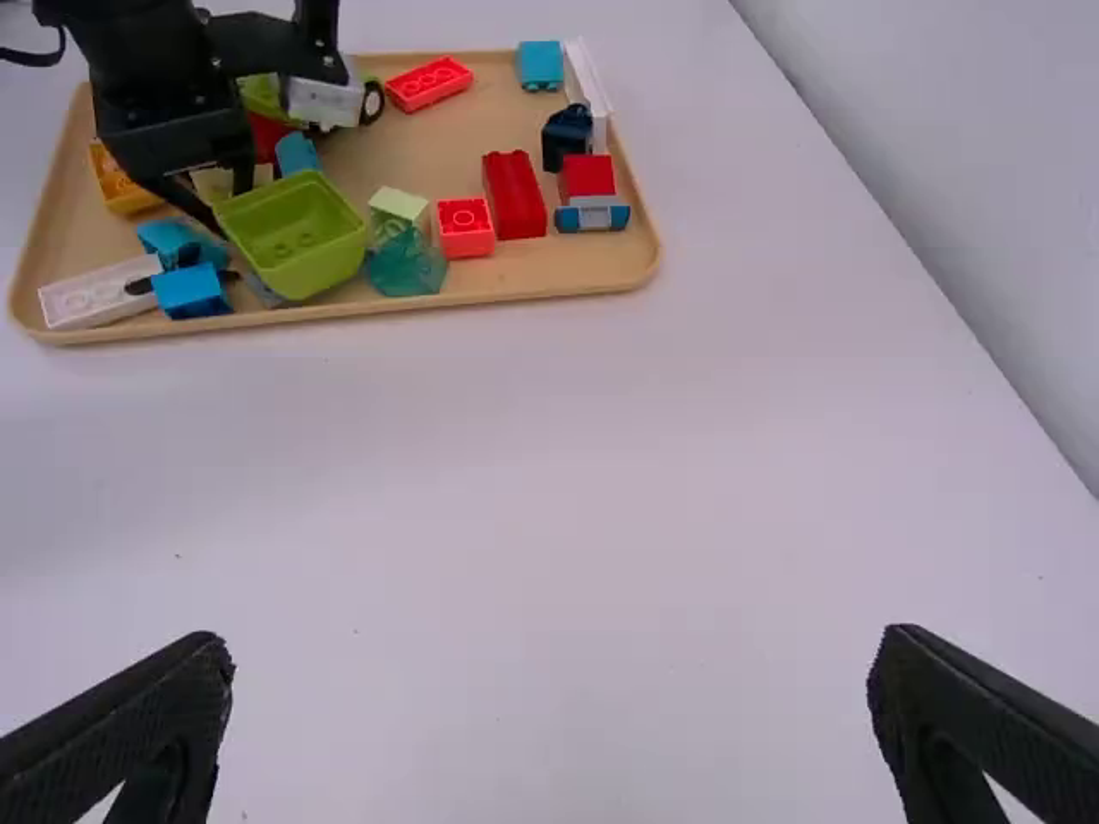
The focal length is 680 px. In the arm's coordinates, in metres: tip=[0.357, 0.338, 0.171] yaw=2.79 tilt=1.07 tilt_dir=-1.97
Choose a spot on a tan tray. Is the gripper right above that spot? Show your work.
Tan tray: at (610, 273)
Spot straight below the gripper: (516, 812)
Offset right in the image ≈ 0.051 m
Offset up in the image ≈ 0.296 m
Image right, in the arm's axes = (cos(yaw), sin(yaw)) = (cos(2.79), sin(2.79)) = (-0.939, 0.344)
Image up, in the arm's axes = (-sin(yaw), cos(yaw)) = (-0.344, -0.939)
Move = offset right × image right + offset up × image up = 0.051 × (-0.939, 0.344) + 0.296 × (-0.344, -0.939) = (-0.150, -0.260) m
New position = tip + move = (0.357, 0.338) + (-0.150, -0.260) = (0.207, 0.078) m
Length of the move = √((-0.150)² + (-0.260)²) = 0.300 m
Lined up (within 0.02 m)? 0.300 ≥ 0.02, so no
